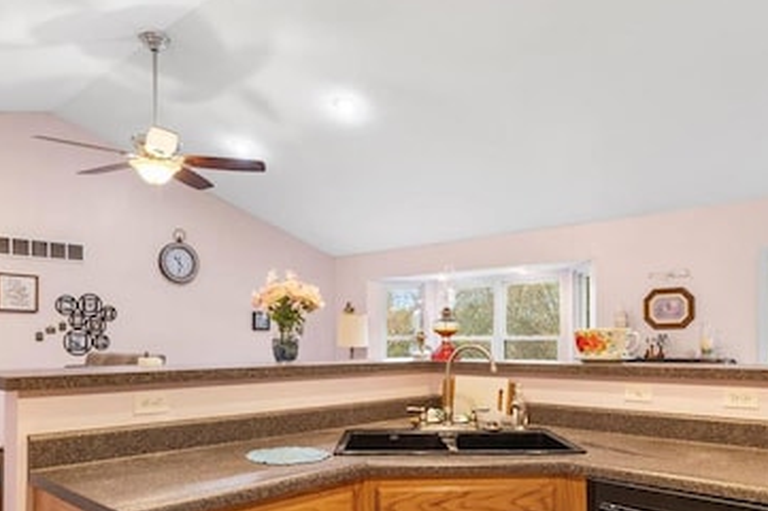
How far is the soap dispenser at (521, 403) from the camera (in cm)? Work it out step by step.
Edges: (519, 385), (519, 428)
True size ≈ 16.7 cm
Apparent size = 428 - 385 = 43 px
Focal length ≈ 610 px
Depth = focal length * true size / apparent size = 610 * 16.7 / 43 = 236.9 cm
